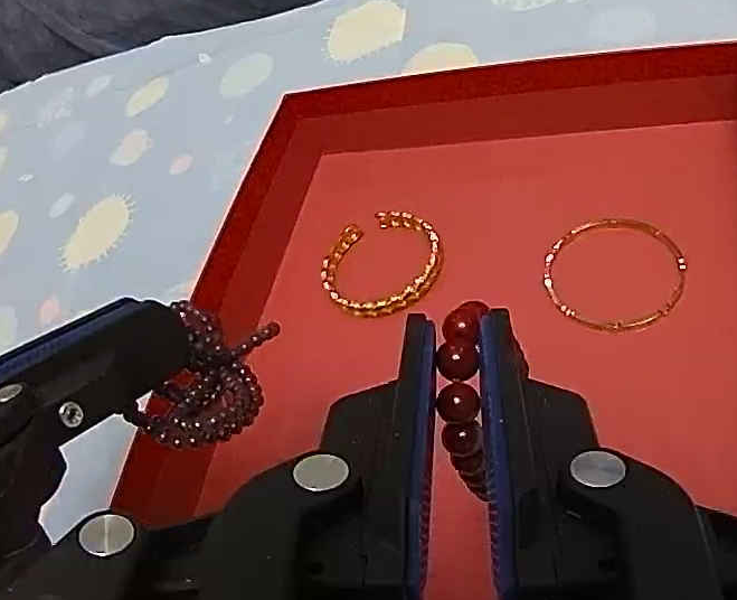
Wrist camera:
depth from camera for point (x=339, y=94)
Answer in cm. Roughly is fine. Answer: 35 centimetres.
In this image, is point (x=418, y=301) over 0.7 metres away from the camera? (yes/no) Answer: No.
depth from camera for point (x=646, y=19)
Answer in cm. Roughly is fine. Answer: 36 centimetres.
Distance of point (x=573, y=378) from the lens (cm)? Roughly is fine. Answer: 27 centimetres.
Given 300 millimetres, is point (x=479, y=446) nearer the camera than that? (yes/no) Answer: Yes.
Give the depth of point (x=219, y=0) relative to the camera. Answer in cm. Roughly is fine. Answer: 94 centimetres.
